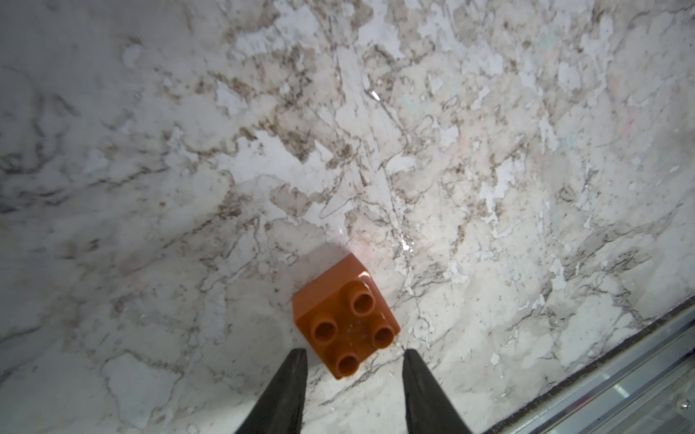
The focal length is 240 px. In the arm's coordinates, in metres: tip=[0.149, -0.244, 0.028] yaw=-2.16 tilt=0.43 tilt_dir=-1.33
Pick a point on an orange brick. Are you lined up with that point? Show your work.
Orange brick: pixel (346, 318)
Where the gripper would land: (350, 359)
Error right in the image ≈ -0.002 m
Error up in the image ≈ 0.017 m
Image right, in the arm's axes = (cos(yaw), sin(yaw)) = (cos(-2.16), sin(-2.16)) = (-0.556, -0.831)
Image up, in the arm's axes = (-sin(yaw), cos(yaw)) = (0.831, -0.556)
Move = error right × image right + error up × image up = -0.002 × (-0.556, -0.831) + 0.017 × (0.831, -0.556) = (0.015, -0.008) m
New position = tip + move = (0.149, -0.244) + (0.015, -0.008) = (0.164, -0.252) m
Length of the move = √(0.015² + (-0.008)²) = 0.017 m
Lined up (within 0.02 m)? 0.017 < 0.02, so yes
